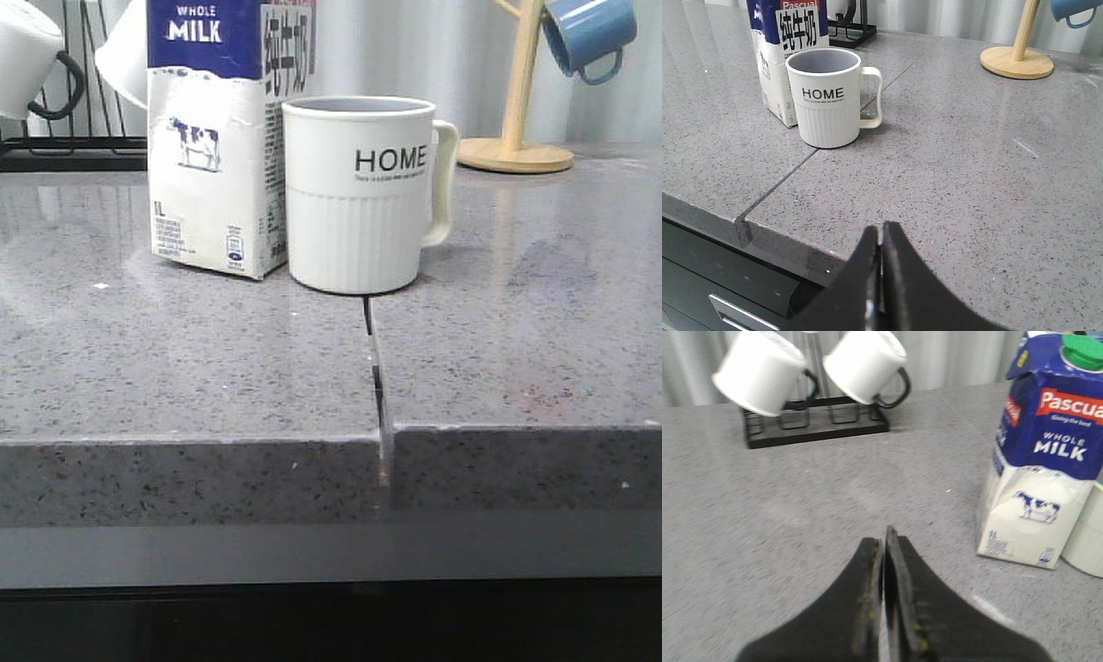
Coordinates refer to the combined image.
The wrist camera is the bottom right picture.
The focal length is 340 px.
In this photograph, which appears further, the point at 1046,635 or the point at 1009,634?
the point at 1046,635

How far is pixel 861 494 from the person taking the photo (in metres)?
0.426

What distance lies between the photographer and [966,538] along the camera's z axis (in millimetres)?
369

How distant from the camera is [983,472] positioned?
473mm

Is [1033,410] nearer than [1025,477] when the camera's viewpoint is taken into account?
Yes

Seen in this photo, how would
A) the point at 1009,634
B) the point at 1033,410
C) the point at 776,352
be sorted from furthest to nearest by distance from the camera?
1. the point at 776,352
2. the point at 1033,410
3. the point at 1009,634

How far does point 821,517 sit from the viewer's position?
0.391 metres

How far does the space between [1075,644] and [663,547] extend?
0.393m

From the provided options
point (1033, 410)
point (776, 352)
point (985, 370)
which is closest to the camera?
point (1033, 410)

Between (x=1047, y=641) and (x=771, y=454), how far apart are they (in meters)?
0.408

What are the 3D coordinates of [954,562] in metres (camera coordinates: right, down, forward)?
(0.072, 0.082, 0.343)

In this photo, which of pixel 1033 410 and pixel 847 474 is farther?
pixel 847 474

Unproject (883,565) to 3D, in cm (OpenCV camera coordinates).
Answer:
(0.0, 2.8, 11.3)

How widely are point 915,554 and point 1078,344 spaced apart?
0.216 m

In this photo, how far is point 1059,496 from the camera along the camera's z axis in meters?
0.282

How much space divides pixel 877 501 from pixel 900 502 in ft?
0.092

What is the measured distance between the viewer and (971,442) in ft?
1.780

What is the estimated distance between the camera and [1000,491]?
0.969ft

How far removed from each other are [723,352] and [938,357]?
40.8cm

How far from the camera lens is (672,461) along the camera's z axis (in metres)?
0.474

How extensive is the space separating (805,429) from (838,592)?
49.5cm

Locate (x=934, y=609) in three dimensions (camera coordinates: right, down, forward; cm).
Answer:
(1.1, 2.7, 7.1)

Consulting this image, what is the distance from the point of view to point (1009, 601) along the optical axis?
307 millimetres
